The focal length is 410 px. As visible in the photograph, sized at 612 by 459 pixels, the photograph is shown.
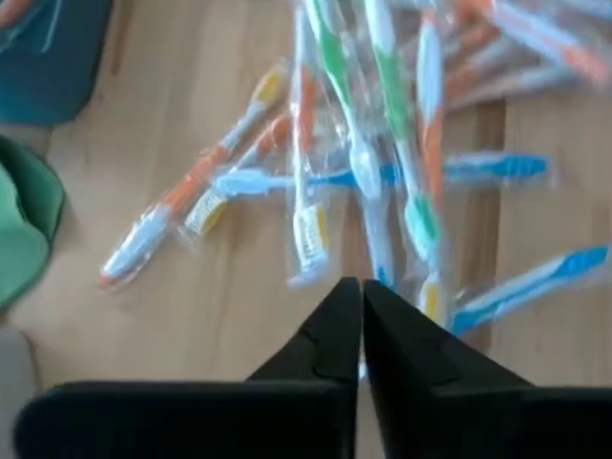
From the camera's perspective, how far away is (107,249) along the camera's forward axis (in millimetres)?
278

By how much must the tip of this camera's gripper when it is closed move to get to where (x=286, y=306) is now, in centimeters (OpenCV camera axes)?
(-2.6, 2.6, 13.6)

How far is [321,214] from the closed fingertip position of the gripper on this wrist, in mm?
102

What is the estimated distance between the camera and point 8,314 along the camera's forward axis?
285 millimetres

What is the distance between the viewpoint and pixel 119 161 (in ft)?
0.949

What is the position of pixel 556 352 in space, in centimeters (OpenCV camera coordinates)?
(13.1, 6.4, 20.9)

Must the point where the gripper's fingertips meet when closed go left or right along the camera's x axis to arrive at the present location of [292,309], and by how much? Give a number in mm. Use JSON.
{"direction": "left", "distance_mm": 22}

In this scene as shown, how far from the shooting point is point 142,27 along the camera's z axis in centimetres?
30.7

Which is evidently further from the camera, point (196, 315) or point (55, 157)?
point (55, 157)

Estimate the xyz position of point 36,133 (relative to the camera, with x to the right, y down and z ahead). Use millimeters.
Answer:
(-198, -71, 310)

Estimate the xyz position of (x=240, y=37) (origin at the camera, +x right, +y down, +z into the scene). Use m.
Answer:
(-0.045, -0.133, 0.287)

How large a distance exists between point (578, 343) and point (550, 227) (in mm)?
62

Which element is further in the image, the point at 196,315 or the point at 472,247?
the point at 196,315

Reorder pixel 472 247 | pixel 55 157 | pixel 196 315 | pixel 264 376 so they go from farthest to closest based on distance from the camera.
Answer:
pixel 55 157
pixel 196 315
pixel 472 247
pixel 264 376

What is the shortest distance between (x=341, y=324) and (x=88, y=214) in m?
0.261

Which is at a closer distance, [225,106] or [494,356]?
[494,356]

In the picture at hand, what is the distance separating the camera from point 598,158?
221 millimetres

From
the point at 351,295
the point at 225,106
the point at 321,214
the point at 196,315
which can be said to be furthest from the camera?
the point at 225,106

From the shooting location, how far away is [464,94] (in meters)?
0.233

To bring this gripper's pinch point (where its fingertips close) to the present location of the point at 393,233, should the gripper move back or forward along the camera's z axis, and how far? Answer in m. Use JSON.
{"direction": "forward", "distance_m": 0.129}

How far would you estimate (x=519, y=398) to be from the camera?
3.6cm

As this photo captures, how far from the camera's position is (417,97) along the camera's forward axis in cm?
22.7

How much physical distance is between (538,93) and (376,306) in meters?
0.214

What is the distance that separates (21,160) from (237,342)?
20.7 cm

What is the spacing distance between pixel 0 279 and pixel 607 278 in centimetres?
37.0

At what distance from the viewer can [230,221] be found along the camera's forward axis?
0.860 ft
